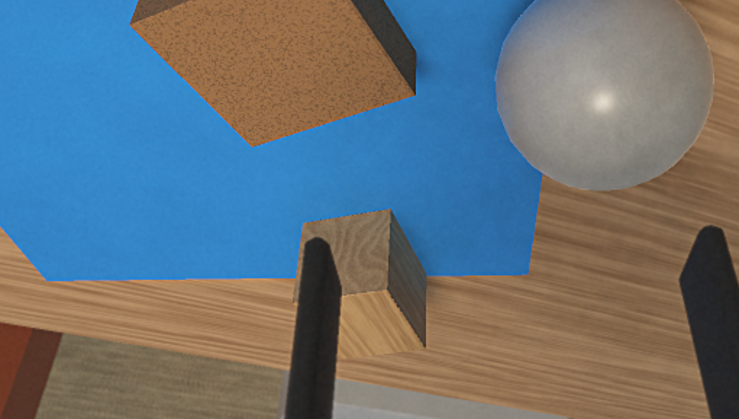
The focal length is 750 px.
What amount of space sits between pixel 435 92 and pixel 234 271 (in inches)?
6.63

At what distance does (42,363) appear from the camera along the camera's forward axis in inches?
58.78

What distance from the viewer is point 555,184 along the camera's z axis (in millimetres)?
327

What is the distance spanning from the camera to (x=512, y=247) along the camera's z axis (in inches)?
14.52

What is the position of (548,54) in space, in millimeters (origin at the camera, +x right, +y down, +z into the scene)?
(50, -43, 205)

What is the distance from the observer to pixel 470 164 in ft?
1.04

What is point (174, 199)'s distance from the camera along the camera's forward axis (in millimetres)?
350

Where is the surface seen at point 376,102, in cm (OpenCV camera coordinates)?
(0.2, -3.7, 25.7)

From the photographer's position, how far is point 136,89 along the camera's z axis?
0.960 feet

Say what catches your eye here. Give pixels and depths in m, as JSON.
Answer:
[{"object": "box", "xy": [280, 31], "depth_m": 0.234}, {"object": "block", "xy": [373, 283], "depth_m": 0.327}, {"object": "ball", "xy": [604, 83], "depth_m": 0.197}]

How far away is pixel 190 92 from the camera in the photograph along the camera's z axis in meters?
0.29

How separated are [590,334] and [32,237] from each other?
30.5 centimetres

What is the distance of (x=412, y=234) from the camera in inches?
14.32
